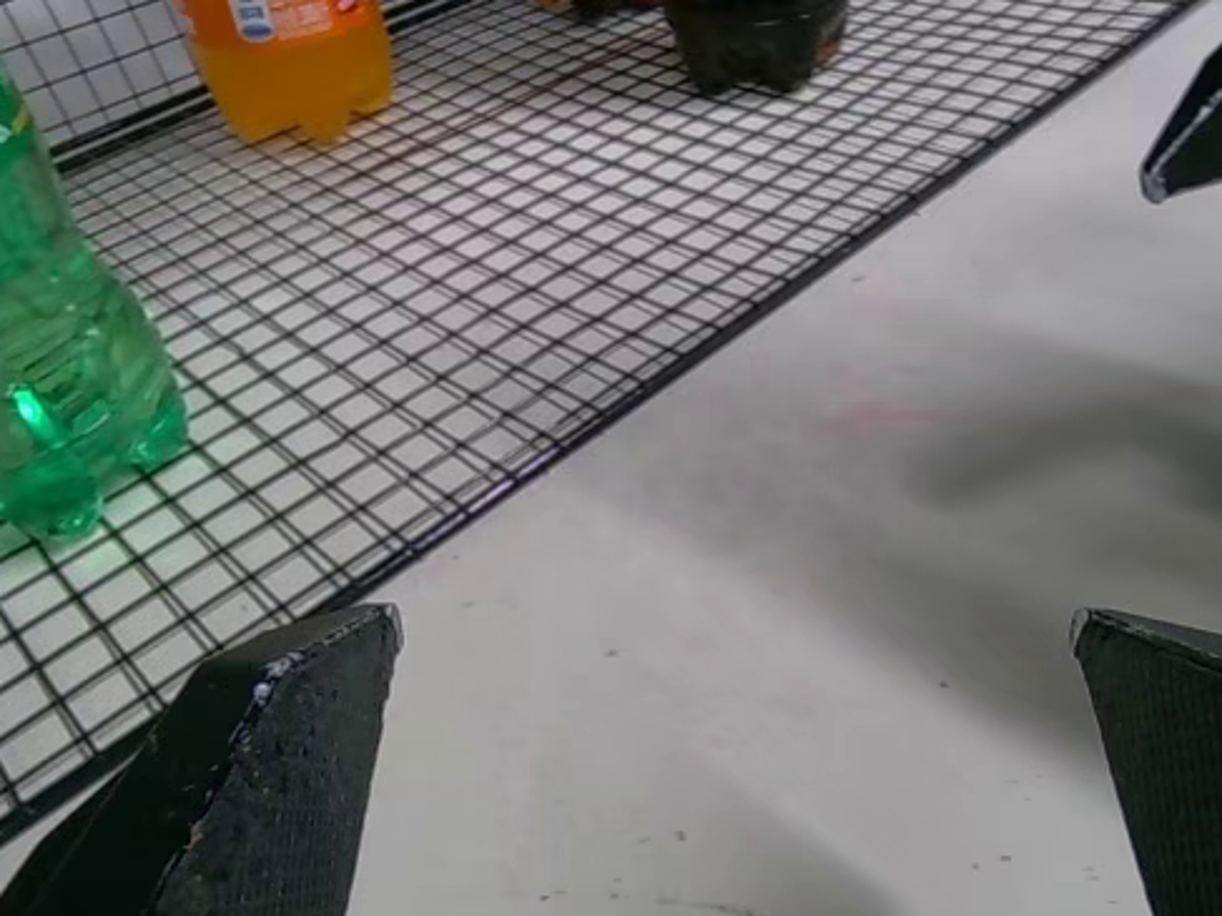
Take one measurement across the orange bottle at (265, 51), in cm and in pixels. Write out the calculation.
Real size ≈ 6.3 cm
Edges: (191, 51), (390, 51)
Apparent size = 390 − 191 = 199 px
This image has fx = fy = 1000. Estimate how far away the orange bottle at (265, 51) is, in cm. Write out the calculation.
Distance = focal length × real size / apparent size = 1000 × 6.3 / 199 = 31.7 cm
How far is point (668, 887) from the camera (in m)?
0.14
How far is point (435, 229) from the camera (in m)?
0.29
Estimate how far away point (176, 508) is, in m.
0.21
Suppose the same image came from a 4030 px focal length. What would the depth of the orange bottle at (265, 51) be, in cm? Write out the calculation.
Distance = focal length × real size / apparent size = 4030 × 6.3 / 199 = 127.6 cm
